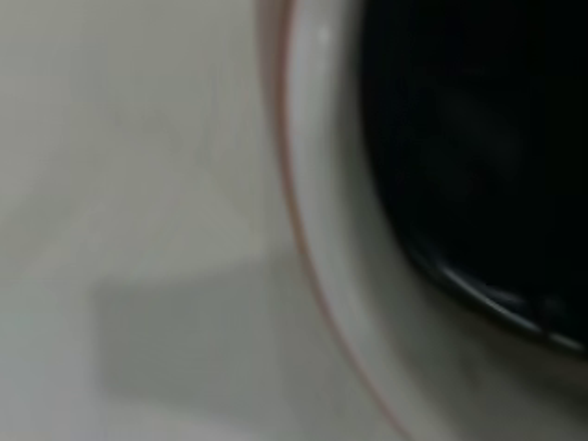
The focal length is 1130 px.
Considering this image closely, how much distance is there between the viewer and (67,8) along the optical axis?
0.562ft

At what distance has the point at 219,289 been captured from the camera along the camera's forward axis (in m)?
0.184

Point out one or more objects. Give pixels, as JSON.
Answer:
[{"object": "coffee", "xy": [579, 80]}]

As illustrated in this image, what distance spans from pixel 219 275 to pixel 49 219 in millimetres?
29

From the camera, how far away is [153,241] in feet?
0.598

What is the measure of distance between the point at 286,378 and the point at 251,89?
49mm

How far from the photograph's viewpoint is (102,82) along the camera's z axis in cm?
17.5

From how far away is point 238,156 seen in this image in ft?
0.580

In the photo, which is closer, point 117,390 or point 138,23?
point 138,23

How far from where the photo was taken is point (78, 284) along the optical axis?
18.6 cm

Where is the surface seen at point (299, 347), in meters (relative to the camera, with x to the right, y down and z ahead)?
(0.001, 0.021, 0.186)

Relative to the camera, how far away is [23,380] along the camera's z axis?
19.3 centimetres

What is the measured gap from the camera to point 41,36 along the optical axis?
0.173 m

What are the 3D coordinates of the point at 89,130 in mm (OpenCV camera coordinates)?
(-32, -14, 177)

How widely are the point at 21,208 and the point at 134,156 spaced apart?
21 mm
